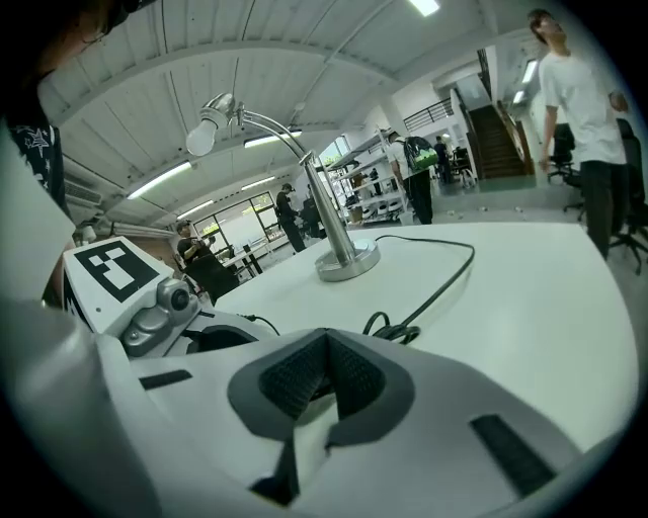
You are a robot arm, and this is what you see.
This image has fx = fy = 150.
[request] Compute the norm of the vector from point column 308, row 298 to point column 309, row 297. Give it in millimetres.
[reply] 3 millimetres
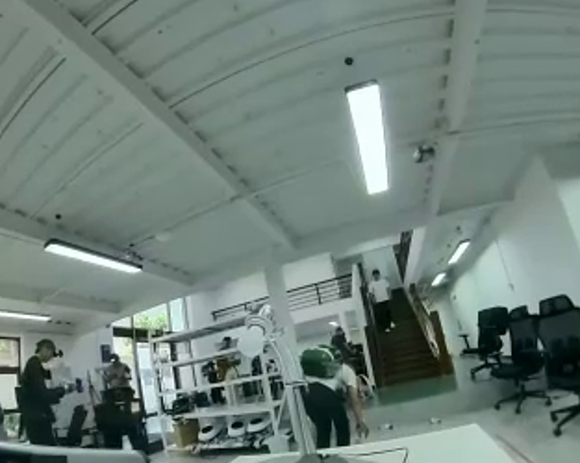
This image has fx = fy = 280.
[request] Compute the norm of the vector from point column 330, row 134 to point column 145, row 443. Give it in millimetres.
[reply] 3536 millimetres
